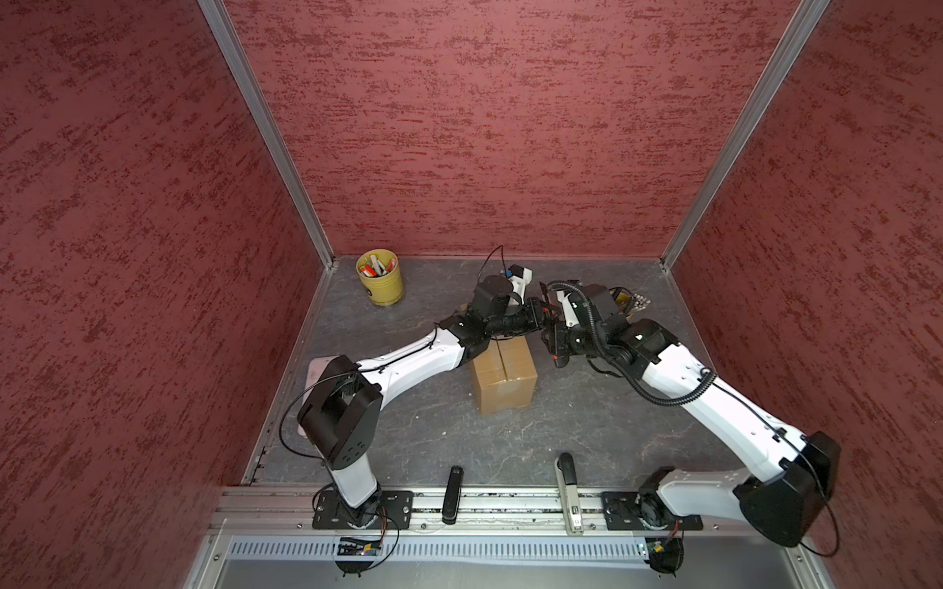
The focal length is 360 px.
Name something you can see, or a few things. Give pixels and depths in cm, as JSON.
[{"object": "yellow-green pen holder cup", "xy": [384, 287], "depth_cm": 100.2}]
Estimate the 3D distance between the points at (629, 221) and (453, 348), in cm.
81.9
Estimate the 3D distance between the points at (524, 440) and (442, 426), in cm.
20.3
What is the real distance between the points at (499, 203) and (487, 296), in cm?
53.9
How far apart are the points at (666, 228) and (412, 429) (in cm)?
99.9
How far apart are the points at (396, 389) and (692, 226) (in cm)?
106.5
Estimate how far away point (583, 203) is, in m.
1.082
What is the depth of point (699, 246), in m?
1.107
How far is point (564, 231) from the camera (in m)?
1.174
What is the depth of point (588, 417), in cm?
89.0
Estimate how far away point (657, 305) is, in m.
1.114
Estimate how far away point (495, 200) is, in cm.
107.6
